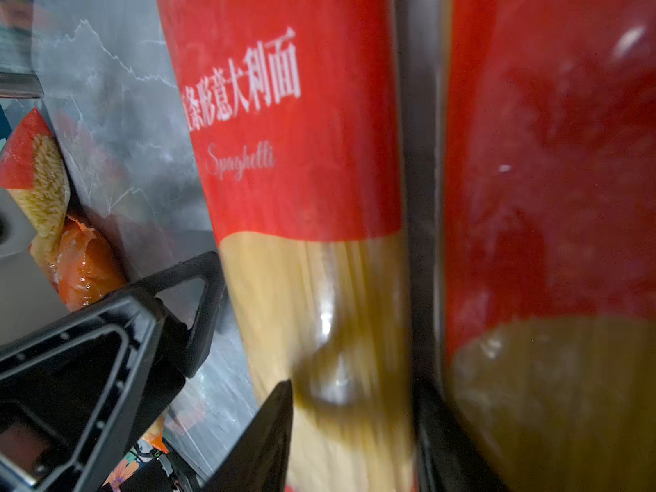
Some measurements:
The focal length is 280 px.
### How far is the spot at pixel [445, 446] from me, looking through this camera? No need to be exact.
Approximately 6 cm

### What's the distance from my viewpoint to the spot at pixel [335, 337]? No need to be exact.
Approximately 7 cm

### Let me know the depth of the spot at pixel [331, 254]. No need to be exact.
Approximately 7 cm

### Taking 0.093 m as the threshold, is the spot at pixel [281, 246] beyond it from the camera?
No

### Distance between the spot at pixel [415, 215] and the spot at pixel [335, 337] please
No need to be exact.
Approximately 4 cm

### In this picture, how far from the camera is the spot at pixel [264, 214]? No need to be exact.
Approximately 8 cm

